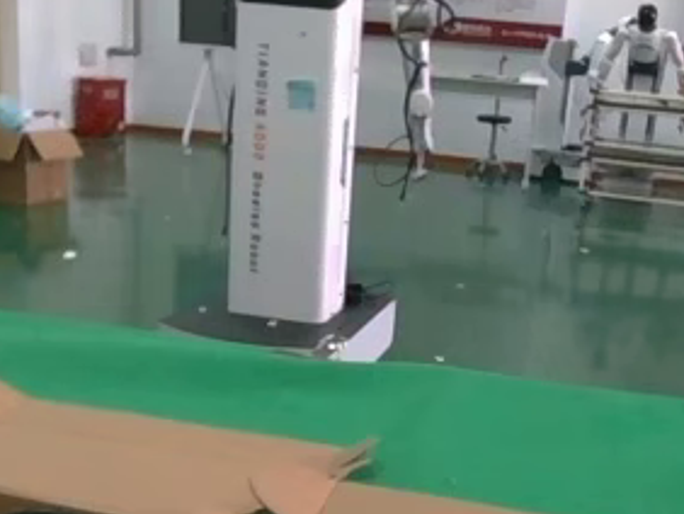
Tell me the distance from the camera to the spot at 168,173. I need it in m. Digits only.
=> 6.28
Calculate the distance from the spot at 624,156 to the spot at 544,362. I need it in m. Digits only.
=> 3.07
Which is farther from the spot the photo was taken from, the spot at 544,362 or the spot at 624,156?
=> spot at 624,156
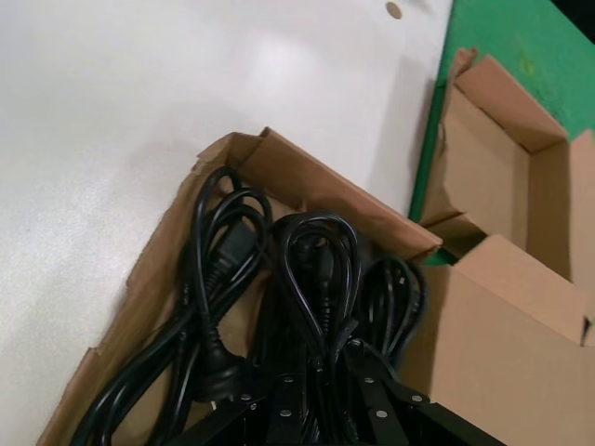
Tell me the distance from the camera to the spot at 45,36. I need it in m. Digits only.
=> 0.25
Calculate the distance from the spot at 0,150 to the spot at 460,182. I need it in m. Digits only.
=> 0.43
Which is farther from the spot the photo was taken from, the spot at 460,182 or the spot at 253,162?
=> spot at 460,182
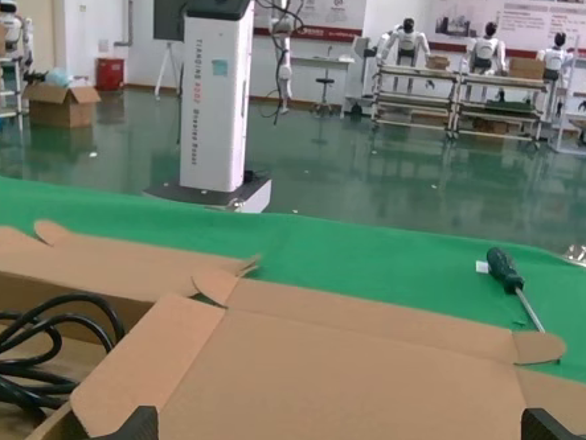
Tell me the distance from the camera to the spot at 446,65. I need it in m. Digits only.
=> 5.80
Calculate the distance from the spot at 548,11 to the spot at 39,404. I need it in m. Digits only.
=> 6.73
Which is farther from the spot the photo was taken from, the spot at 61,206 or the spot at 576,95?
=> spot at 576,95
